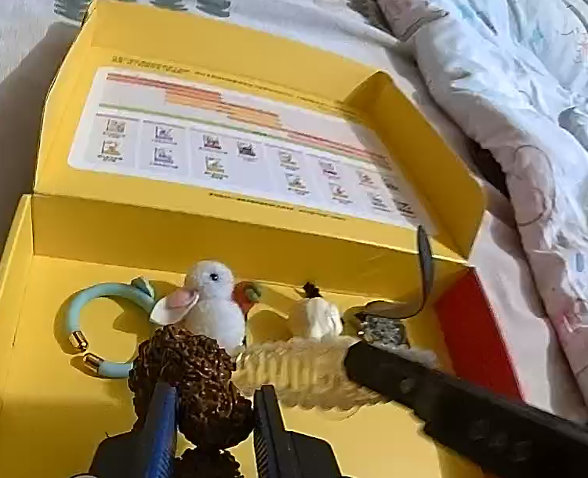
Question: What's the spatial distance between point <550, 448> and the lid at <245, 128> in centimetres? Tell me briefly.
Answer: Around 34.5cm, point to point.

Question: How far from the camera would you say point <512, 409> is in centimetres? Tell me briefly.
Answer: 10.6cm.

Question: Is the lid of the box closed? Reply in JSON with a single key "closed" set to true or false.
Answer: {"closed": false}

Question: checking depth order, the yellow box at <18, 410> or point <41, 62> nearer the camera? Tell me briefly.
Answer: the yellow box at <18, 410>

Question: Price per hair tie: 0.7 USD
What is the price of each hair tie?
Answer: Each hair tie costs 0.7 USD.

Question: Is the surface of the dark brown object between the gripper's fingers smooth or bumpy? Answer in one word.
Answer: Bumpy

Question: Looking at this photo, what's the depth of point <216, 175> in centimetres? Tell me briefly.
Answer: Approximately 32.4cm.

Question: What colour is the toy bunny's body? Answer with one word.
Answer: White

